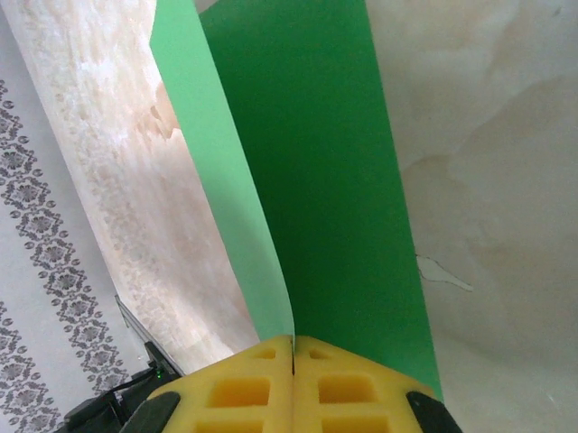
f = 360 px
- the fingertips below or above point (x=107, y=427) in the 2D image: above
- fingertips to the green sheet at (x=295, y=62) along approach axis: 2.4 centimetres
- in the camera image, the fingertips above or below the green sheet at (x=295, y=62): below
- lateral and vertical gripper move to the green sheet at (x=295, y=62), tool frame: 0.1 centimetres right and 7.0 centimetres up
